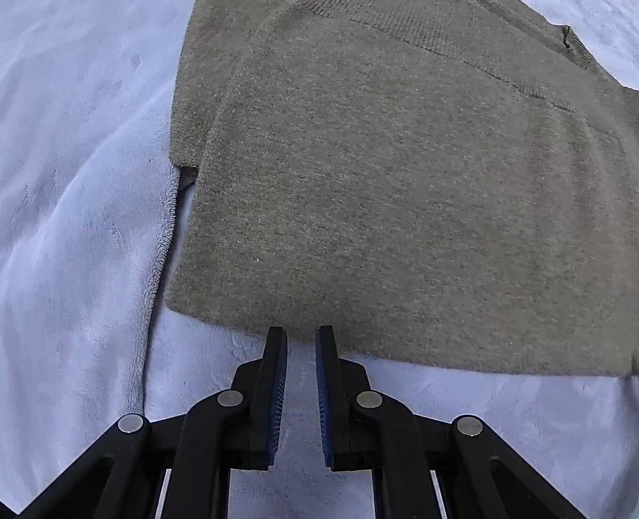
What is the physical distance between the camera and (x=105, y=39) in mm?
161

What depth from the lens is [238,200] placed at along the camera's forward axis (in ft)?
0.431

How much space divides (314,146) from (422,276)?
0.076 m

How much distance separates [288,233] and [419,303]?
0.220ft

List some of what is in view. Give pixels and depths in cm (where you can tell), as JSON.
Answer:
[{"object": "olive-grey knit sweater", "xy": [404, 184], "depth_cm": 14.3}, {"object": "pale lilac fleece blanket", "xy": [36, 157]}]

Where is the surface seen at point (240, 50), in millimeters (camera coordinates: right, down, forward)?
(-39, -108, 138)

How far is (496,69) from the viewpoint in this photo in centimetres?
18.0

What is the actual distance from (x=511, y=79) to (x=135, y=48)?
273 millimetres

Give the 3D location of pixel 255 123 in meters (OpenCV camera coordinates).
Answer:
(-0.028, -0.061, 0.133)

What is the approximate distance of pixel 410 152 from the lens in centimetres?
14.6

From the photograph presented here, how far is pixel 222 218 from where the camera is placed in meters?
0.130

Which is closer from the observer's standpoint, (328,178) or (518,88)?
(328,178)

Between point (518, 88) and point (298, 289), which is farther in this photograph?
point (518, 88)

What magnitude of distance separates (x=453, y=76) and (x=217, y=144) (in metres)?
0.152

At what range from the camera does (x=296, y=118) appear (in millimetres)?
137

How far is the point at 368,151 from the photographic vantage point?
142 millimetres

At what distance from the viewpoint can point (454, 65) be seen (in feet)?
0.561
